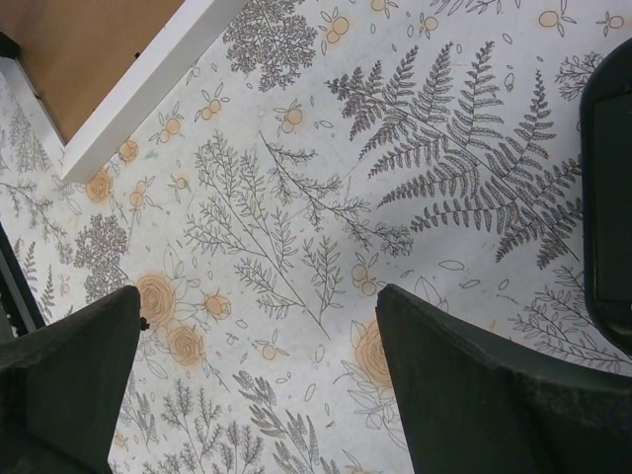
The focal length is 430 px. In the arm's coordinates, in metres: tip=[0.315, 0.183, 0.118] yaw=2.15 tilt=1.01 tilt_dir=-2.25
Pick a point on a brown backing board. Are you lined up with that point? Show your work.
Brown backing board: pixel (80, 37)
Going straight down, the gripper lands at: (345, 283)
Error right in the image ≈ -0.210 m
Error up in the image ≈ 0.196 m
Image right, in the arm's axes = (cos(yaw), sin(yaw)) = (cos(2.15), sin(2.15)) = (-0.547, 0.837)
Image up, in the arm's axes = (-sin(yaw), cos(yaw)) = (-0.837, -0.547)
Move = error right * image right + error up * image up = -0.210 * (-0.547, 0.837) + 0.196 * (-0.837, -0.547) = (-0.049, -0.283) m
Target = tip + move = (0.315, 0.183) + (-0.049, -0.283) = (0.266, -0.100) m
Distance to move = sqrt((-0.049)^2 + (-0.283)^2) = 0.287 m
Lined up (within 0.02 m)? 0.287 >= 0.02, so no
